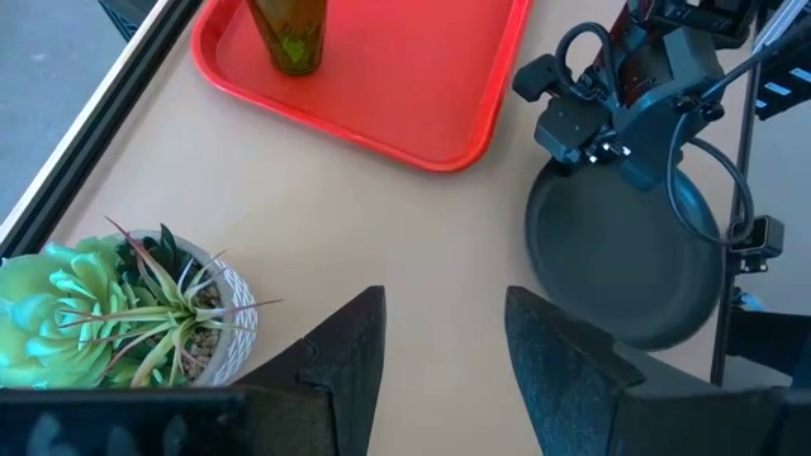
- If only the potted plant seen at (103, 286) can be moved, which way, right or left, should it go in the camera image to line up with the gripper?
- Right
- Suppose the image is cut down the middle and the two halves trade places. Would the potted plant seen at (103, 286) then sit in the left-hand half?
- No
